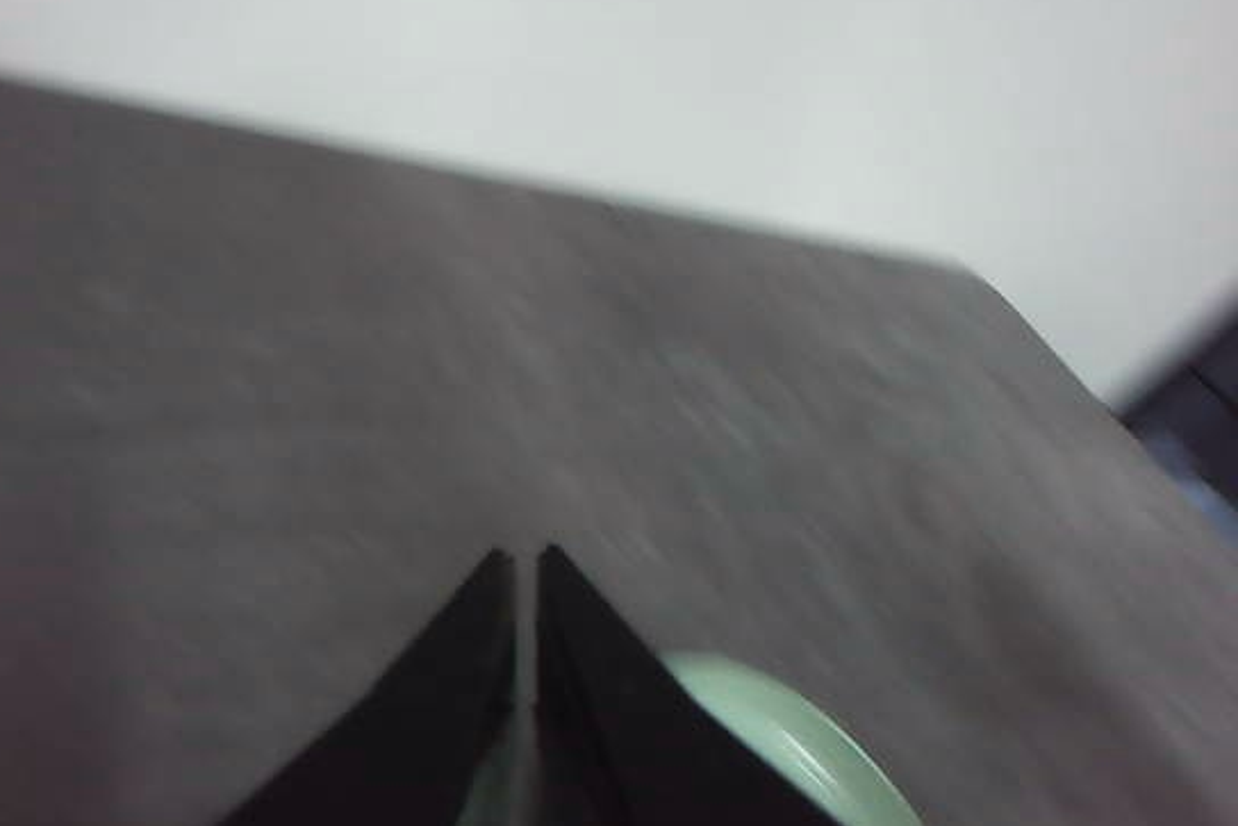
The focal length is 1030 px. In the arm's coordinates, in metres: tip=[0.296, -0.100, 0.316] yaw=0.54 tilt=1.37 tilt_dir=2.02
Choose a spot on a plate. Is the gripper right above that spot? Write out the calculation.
Plate: pixel (806, 761)
Spot straight below the gripper: below the image
Gap right in the image ~ 0.267 m
Gap up in the image ~ 0.224 m
Image right, in the arm's axes = (cos(yaw), sin(yaw)) = (cos(0.54), sin(0.54)) = (0.858, 0.514)
Image up, in the arm's axes = (-sin(yaw), cos(yaw)) = (-0.514, 0.858)
Move = gap right * image right + gap up * image up = 0.267 * (0.858, 0.514) + 0.224 * (-0.514, 0.858) = (0.114, 0.329) m
Goal = tip + move = (0.296, -0.100) + (0.114, 0.329) = (0.410, 0.229) m
Length of the move = sqrt(0.114**2 + 0.329**2) = 0.348 m
Lined up (within 0.02 m)? 0.348 >= 0.02, so no
